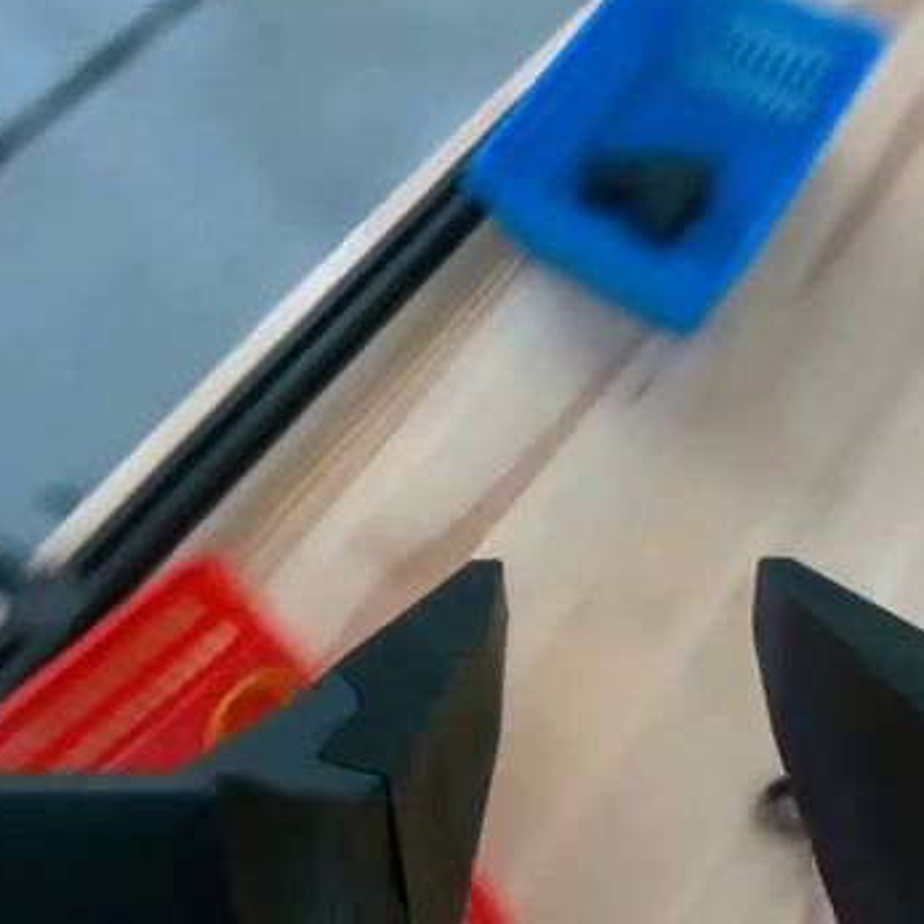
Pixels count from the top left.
Would turning the camera to the right make the red basket at <187, 667> drift toward the edge of the frame? Format: JSON
Answer:
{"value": "yes"}
Facing the lens head-on, would the red basket at <187, 667> be off to your left or right? Format: JSON
Answer:
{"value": "right"}
